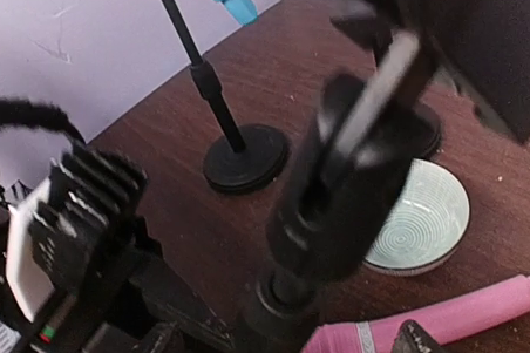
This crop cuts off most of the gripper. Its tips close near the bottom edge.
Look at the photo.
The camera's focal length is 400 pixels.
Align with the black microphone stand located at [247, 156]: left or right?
Left.
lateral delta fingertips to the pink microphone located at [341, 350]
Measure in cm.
4.3 centimetres to the right.
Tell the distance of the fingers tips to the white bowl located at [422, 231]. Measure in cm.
27.0 centimetres.
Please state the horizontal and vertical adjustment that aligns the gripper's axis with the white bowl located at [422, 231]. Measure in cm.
12.4 centimetres to the right and 12.7 centimetres down.
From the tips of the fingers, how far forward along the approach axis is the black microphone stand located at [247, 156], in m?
0.365 metres.
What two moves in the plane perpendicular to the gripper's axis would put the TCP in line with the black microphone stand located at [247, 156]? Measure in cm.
4.1 centimetres to the left and 13.6 centimetres down.
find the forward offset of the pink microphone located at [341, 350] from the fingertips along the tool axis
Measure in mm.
108 millimetres.
